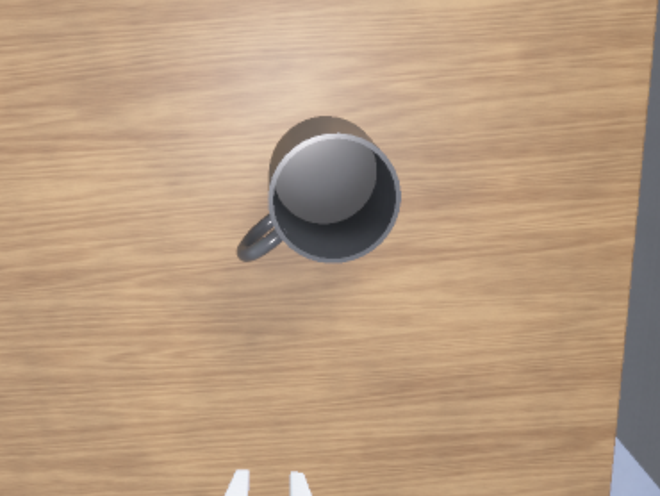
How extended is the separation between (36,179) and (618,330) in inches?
17.76

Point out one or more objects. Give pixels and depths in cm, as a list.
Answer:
- mug (327, 195): 50.1 cm

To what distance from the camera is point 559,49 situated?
19.24 inches

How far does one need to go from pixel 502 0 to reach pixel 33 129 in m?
0.329

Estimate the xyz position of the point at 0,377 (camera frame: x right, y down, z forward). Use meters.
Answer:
(-0.261, 0.103, 0.528)

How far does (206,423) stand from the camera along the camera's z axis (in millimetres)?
554

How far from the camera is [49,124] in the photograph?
47.5cm

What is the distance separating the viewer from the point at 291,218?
1.594ft

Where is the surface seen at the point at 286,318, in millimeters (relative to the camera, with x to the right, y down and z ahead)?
(-34, 54, 532)

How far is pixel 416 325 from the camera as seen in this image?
0.542 metres

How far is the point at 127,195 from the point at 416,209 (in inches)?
8.25

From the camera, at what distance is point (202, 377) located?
0.541 m

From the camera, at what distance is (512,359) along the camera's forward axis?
0.556 metres

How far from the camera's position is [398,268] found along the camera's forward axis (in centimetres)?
52.7
